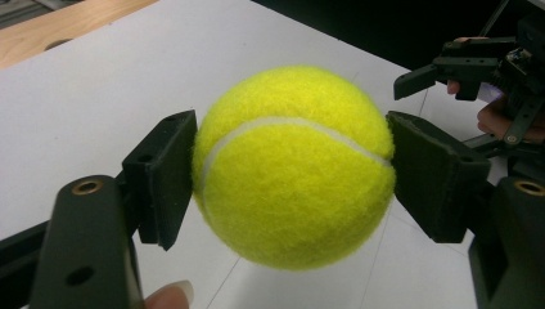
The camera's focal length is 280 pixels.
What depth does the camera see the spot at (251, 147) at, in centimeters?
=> I'd estimate 8.3 cm.
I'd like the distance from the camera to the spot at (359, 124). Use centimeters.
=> Close to 8.7 cm.
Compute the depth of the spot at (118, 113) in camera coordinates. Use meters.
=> That's 0.266 m.
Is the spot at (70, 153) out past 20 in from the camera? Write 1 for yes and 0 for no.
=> 0
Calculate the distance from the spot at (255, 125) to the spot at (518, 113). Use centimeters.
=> ~24.6 cm
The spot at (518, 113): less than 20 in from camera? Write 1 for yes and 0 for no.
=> 1
